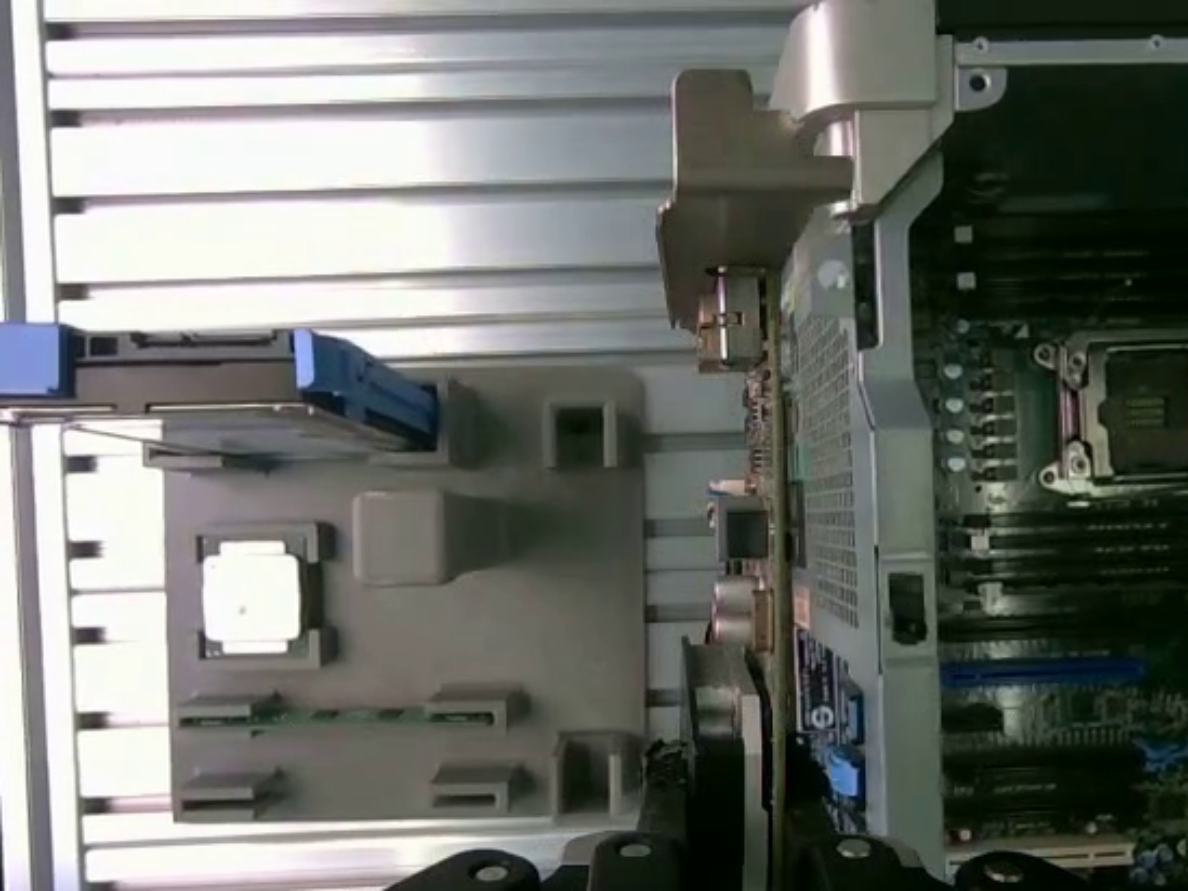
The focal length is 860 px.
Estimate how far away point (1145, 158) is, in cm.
32.4
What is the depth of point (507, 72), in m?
0.397
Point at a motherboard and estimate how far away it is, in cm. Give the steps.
Pixel: (1152, 388)
Opposite edges: (1147, 215), (1147, 883)
Size in the image = 883 - 215 = 668 px
Physical size ≈ 30.4 cm
Distance = focal length · physical size / size in the image = 860 · 30.4 / 668 = 39.1 cm
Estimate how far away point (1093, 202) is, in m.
0.380
